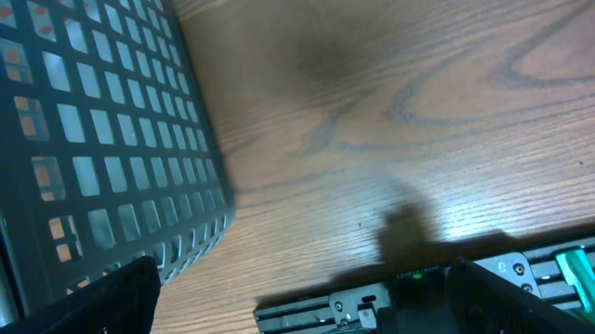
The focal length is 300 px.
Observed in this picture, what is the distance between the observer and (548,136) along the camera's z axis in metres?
0.300

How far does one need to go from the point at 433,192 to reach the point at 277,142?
0.190 meters

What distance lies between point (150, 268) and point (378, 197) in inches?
11.36

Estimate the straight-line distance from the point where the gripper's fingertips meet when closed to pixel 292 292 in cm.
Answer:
31.2

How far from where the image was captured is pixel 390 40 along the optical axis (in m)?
0.335

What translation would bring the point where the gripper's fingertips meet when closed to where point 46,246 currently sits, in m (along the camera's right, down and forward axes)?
(-0.124, 0.005, 0.051)

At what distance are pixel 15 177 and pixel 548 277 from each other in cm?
41.2

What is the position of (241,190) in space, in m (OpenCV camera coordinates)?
(-0.076, 0.030, 0.392)

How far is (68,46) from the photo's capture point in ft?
0.661

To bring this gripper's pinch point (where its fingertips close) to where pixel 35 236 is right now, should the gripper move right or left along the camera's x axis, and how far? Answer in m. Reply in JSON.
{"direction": "left", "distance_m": 0.126}

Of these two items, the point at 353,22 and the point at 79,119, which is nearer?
the point at 79,119

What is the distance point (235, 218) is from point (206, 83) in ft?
0.597

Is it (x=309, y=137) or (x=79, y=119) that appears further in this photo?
(x=309, y=137)

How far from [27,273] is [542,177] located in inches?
15.99

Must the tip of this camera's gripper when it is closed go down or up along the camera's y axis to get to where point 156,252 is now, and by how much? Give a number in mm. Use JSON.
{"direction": "down", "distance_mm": 29}

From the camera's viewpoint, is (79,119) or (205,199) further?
(205,199)

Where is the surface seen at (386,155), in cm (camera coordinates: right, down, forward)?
(9.8, -1.4, 34.2)

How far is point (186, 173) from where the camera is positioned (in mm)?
295

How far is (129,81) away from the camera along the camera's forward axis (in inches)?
10.00

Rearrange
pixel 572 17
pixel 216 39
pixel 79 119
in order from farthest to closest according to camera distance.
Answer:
pixel 216 39 → pixel 572 17 → pixel 79 119

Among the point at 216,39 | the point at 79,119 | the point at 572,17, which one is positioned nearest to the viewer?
the point at 79,119

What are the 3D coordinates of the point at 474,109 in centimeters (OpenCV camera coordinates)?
(18.5, -6.2, 31.6)

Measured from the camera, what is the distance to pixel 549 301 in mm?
285

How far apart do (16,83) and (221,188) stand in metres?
0.224

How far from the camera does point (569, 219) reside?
0.298 m

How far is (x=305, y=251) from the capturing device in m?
0.373

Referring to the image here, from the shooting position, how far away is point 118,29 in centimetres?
26.5
